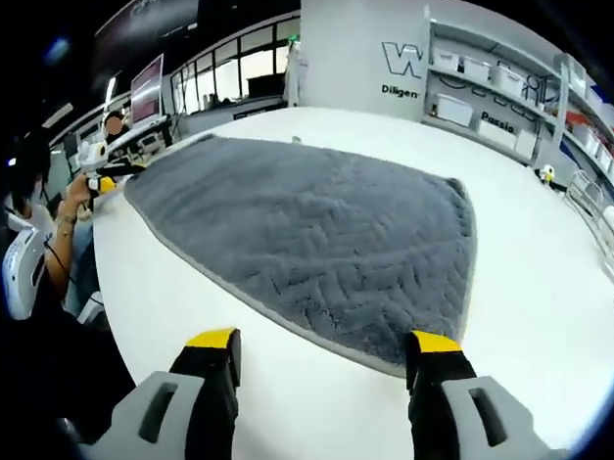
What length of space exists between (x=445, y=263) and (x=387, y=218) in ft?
0.254

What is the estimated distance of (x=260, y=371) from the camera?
0.106 m

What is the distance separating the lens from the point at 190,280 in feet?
0.537

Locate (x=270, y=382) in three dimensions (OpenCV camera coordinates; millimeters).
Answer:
(-24, 92, 100)

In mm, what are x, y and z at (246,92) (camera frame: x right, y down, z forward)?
(-1312, -2896, 3522)

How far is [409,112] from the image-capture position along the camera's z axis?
2037 millimetres

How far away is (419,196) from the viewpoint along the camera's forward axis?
0.243 m

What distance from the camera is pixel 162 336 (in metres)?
0.119

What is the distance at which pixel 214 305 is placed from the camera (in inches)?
5.67

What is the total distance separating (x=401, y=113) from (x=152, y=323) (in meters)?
2.837

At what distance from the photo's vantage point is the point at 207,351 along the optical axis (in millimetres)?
75

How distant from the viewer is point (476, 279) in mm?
144

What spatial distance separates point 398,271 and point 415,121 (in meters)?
2.681

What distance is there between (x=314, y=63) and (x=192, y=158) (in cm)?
269.5

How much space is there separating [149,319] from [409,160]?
1.572 feet

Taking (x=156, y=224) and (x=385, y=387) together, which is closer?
(x=385, y=387)

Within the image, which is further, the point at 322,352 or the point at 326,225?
the point at 326,225

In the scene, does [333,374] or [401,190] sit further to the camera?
[401,190]

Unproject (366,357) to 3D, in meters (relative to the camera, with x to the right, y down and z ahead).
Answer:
(0.037, 0.081, 0.109)

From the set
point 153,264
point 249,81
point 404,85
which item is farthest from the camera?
point 249,81

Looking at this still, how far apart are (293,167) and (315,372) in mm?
284

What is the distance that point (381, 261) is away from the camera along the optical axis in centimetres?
16.3

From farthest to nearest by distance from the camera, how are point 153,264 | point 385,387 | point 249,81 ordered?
point 249,81 > point 153,264 > point 385,387
